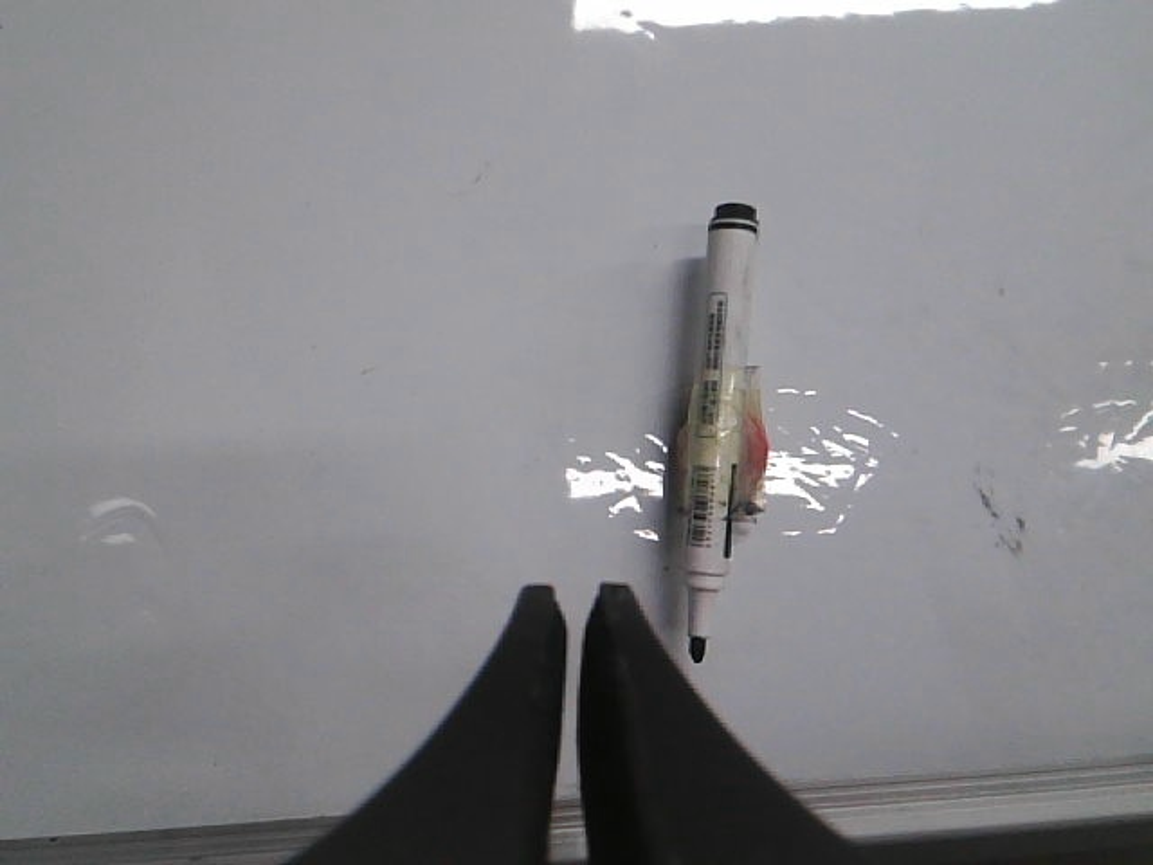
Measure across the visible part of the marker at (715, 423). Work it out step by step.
True span ~ 13.7 cm
Edge pixels: (696, 662), (734, 204)
Span in pixels = sqrt((734 - 696)**2 + (662 - 204)**2) = 460 px
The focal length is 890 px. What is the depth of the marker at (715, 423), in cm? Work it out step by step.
Depth = focal length * true span / span in pixels = 890 * 13.7 / 460 = 26.5 cm
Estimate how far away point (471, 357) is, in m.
0.282
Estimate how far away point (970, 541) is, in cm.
29.2
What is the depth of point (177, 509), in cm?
26.9
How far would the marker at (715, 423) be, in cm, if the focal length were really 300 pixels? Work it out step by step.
Depth = focal length * true span / span in pixels = 300 * 13.7 / 460 = 8.9 cm
